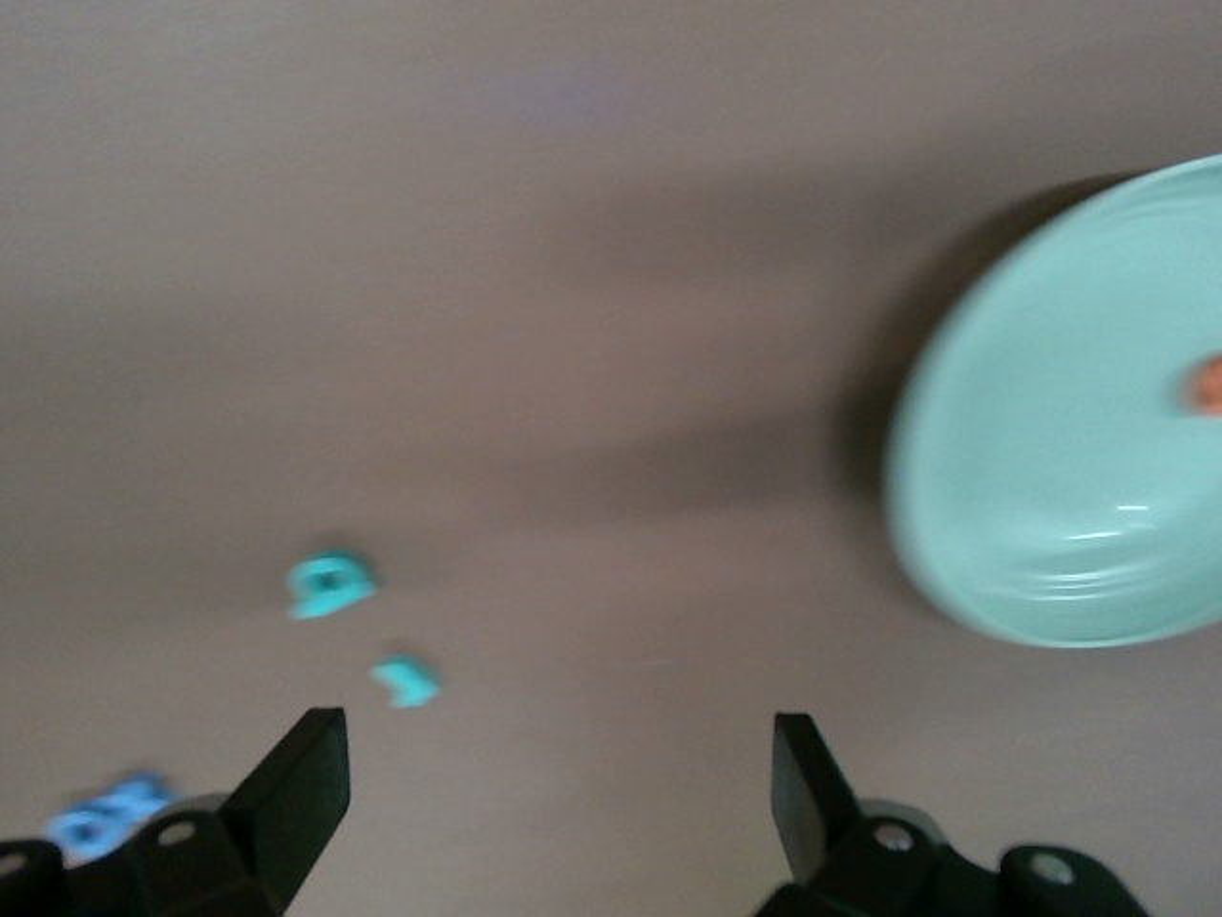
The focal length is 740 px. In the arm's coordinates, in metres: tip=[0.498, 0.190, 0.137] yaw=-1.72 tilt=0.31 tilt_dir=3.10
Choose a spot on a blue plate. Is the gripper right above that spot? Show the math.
Blue plate: pixel (1054, 459)
Going straight down, the gripper lands at: (570, 462)
Gap right in the picture: about 0.196 m
Gap up in the picture: about -0.002 m
Picture right, in the arm's axes = (cos(yaw), sin(yaw)) = (cos(-1.72), sin(-1.72)) = (-0.149, -0.989)
Picture up, in the arm's axes = (-sin(yaw), cos(yaw)) = (0.989, -0.149)
Move = gap right * picture right + gap up * picture up = 0.196 * (-0.149, -0.989) + (-0.002) * (0.989, -0.149) = (-0.031, -0.194) m
Target = tip + move = (0.498, 0.190) + (-0.031, -0.194) = (0.467, -0.004) m
Length of the move = sqrt((-0.031)^2 + (-0.194)^2) = 0.196 m
Lined up (within 0.02 m)? 0.196 >= 0.02, so no
